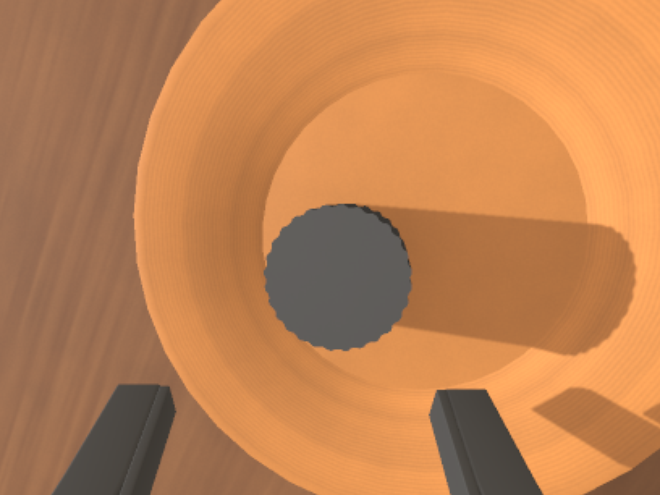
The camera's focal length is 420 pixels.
pixel x=384, y=492 distance from lens: 130 mm.
measured depth of pixel x=380, y=387: 139 mm.
the plate @ x=502, y=175 camera depth: 128 mm.
